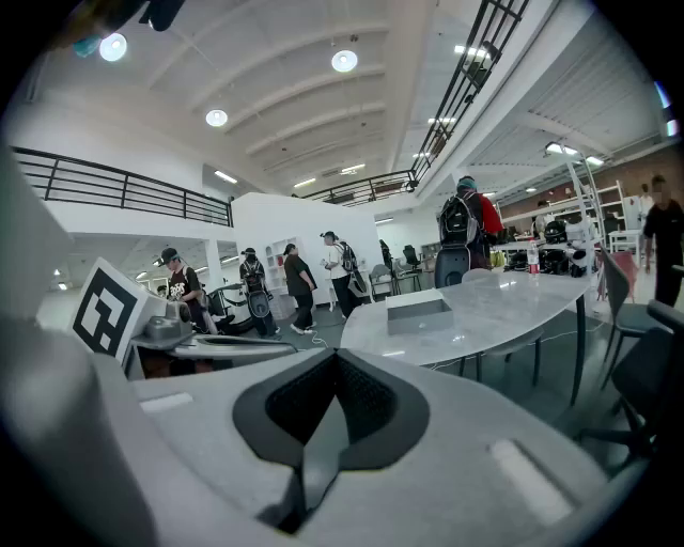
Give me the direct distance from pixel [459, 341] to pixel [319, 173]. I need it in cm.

815.9 cm

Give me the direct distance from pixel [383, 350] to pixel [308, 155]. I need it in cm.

755.5 cm

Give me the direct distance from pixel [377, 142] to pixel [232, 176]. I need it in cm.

604.5 cm

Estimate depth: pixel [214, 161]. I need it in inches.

146.6 in

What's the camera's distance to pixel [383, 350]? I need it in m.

0.465 m

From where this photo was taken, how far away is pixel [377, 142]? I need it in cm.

586.0 cm

